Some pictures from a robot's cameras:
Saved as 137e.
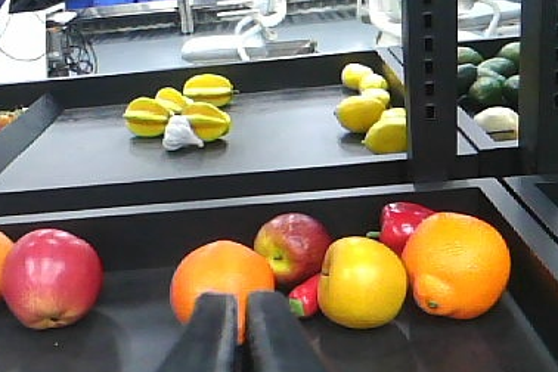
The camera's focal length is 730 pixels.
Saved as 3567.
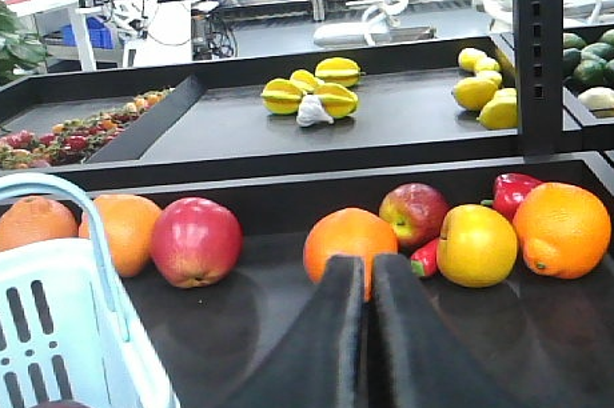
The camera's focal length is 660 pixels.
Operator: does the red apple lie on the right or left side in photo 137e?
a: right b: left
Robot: b
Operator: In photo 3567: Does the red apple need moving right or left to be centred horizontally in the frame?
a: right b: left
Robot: a
